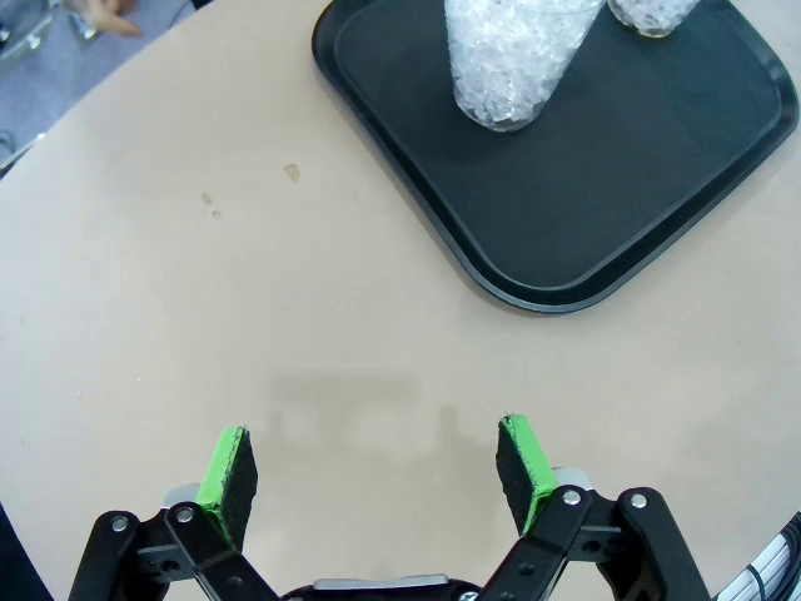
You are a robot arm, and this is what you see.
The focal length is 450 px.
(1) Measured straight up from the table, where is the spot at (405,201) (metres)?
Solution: approximately 0.00 meters
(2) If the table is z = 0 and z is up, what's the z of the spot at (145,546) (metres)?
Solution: approximately 0.17 meters
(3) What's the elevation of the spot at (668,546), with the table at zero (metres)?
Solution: approximately 0.17 meters
